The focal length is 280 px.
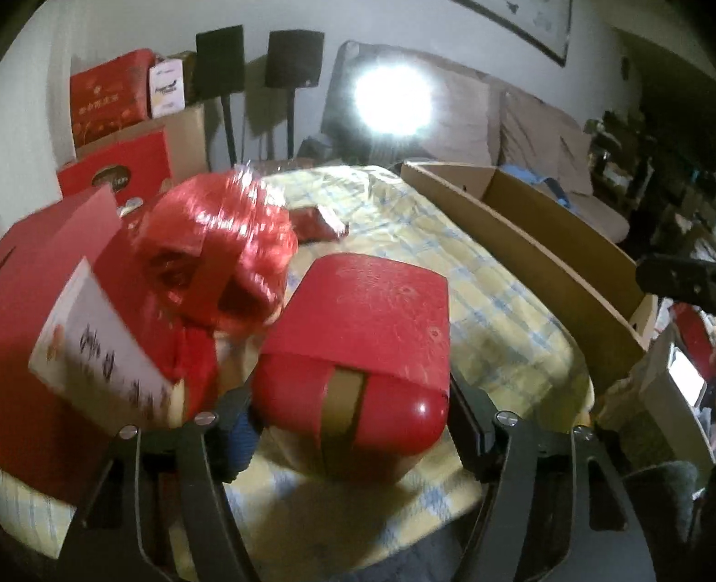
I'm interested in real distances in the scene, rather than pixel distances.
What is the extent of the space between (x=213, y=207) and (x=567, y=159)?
6.518 ft

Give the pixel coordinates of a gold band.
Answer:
[342,401]

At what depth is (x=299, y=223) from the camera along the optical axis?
269 millimetres

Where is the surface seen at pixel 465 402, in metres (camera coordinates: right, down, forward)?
(0.035, 0.036, 0.082)

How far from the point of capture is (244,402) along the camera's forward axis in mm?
82

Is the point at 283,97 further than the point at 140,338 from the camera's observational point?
Yes

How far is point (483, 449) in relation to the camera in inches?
2.53

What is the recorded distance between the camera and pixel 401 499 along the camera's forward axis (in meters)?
0.118

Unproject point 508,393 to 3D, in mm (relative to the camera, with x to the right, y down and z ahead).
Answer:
(103, 71, 166)

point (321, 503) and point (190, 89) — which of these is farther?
point (190, 89)

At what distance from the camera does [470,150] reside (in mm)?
978

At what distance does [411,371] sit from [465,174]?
48.1cm

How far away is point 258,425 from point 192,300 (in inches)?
4.02

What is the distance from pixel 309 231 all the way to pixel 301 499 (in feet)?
0.738

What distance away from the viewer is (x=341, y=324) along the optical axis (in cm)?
9.4

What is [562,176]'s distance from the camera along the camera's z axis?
1306mm

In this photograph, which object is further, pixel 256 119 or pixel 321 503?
pixel 256 119

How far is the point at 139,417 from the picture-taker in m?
0.100
